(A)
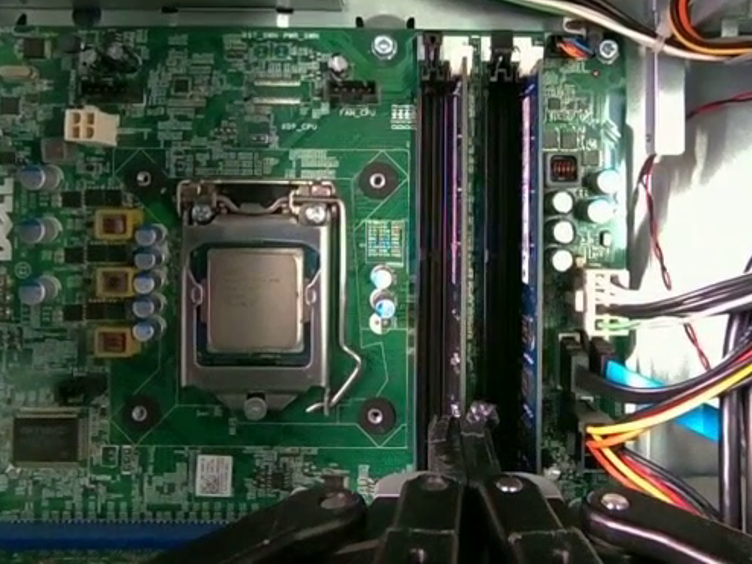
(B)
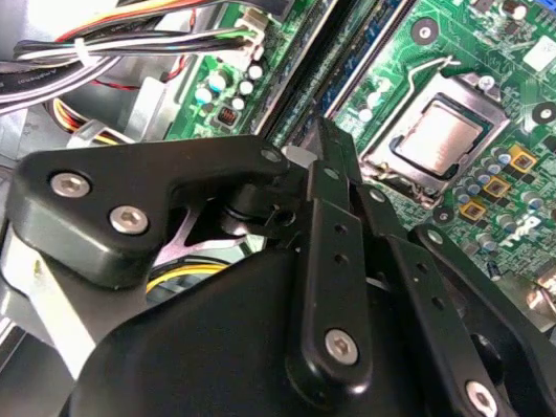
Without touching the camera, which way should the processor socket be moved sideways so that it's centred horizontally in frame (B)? left
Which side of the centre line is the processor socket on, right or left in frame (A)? left
